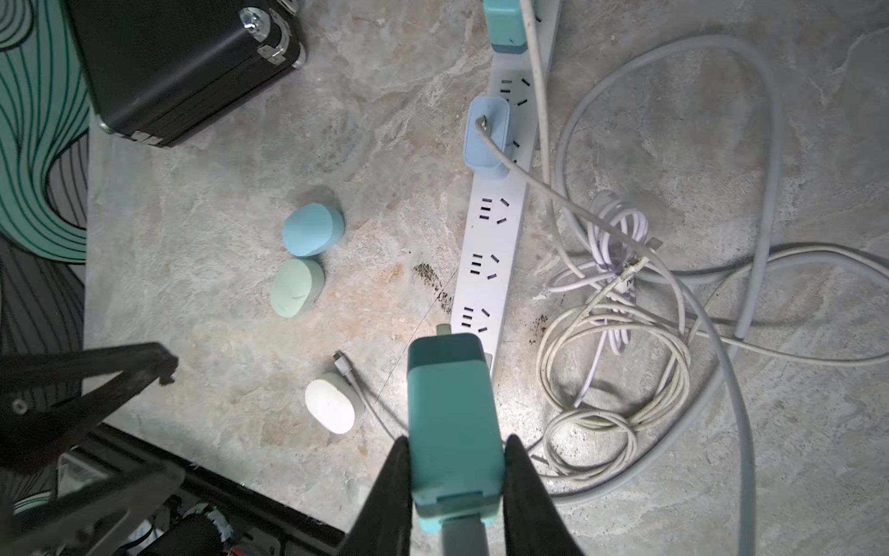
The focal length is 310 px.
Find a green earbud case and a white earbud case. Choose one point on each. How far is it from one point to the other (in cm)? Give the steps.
Green earbud case: at (296, 287), depth ≈ 30.3 cm
White earbud case: at (331, 401), depth ≈ 30.4 cm
Difference in the image plane ≈ 11.0 cm
Depth difference = 30.4 - 30.3 = 0.1 cm
Total distance = sqrt(difference in the image plane^2 + depth difference^2) = sqrt(11.0^2 + 0.1^2) = 11.0 cm
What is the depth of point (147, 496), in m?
0.117
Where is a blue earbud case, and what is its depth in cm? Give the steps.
Position in the image: (312, 229)
Edges: (283, 243), (342, 214)
Size in pixels = sqrt((342 - 283)^2 + (243 - 214)^2) = 66 px
Actual size ≈ 6.3 cm
Depth = focal length * actual size / size in pixels = 310 * 6.3 / 66 = 29.6 cm
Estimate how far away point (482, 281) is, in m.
0.255
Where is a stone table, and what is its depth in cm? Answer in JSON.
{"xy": [202, 216], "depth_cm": 35.9}
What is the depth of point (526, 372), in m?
0.284
